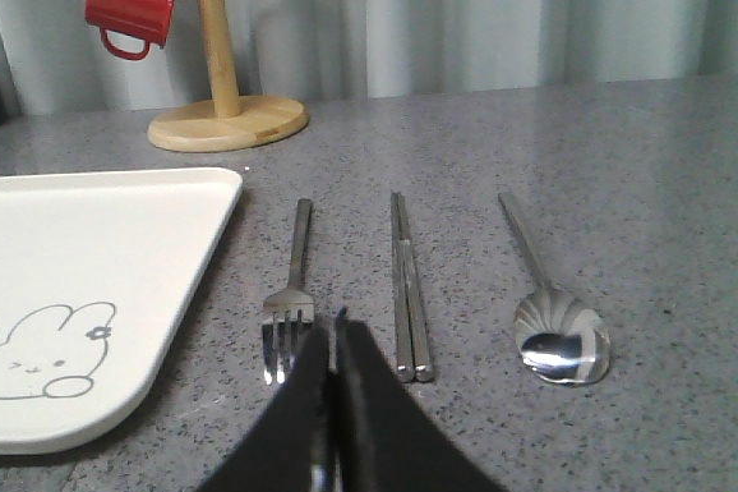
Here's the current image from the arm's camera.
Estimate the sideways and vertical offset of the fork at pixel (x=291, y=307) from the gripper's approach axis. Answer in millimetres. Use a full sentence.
The sideways and vertical offset from the gripper's axis to the fork at pixel (x=291, y=307) is 19 millimetres left and 74 millimetres down.
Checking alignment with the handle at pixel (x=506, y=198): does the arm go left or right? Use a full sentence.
To center on the handle at pixel (x=506, y=198), the arm must translate right.
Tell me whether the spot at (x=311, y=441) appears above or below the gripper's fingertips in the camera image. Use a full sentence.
In the camera image, the spot at (x=311, y=441) is below the gripper's fingertips.
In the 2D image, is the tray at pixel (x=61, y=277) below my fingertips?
No.
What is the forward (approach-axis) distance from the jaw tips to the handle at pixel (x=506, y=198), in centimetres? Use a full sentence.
For the fingertips to be even with the handle at pixel (x=506, y=198), the arm must advance 27.8 centimetres.
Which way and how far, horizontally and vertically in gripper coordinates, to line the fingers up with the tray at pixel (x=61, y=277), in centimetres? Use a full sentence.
The in-plane displacement from the gripper axis to the tray at pixel (x=61, y=277) amounts to 15.0 centimetres left and 9.2 centimetres down.
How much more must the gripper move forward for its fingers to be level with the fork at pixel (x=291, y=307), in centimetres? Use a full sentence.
Only counting the approach direction, the fork at pixel (x=291, y=307) is forward of the fingertip plane by 15.0 centimetres.
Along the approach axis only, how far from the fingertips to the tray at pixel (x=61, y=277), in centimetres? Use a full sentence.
The gripper's remaining advance to be level with the tray at pixel (x=61, y=277) is 21.2 centimetres.
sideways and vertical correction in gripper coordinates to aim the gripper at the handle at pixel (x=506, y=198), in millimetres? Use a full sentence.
Aligning the claw with the handle at pixel (x=506, y=198) in gripper coordinates takes 110 millimetres right and 69 millimetres down.
